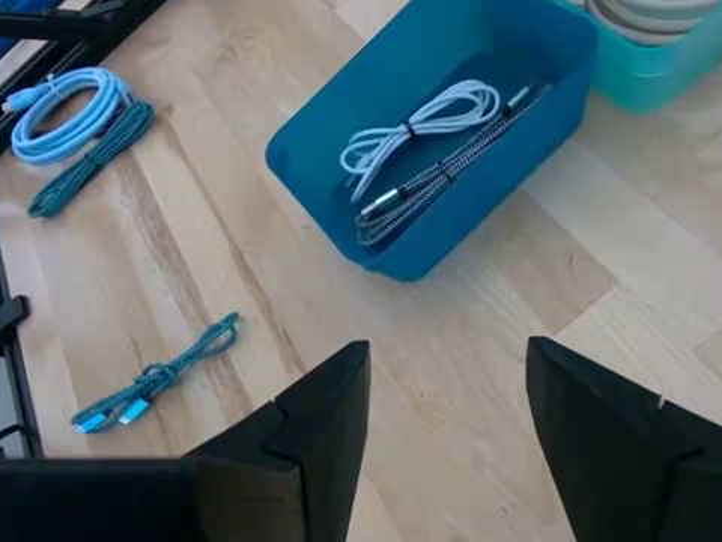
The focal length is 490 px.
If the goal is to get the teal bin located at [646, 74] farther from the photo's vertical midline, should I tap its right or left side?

left

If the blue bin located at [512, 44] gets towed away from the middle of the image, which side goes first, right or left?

right

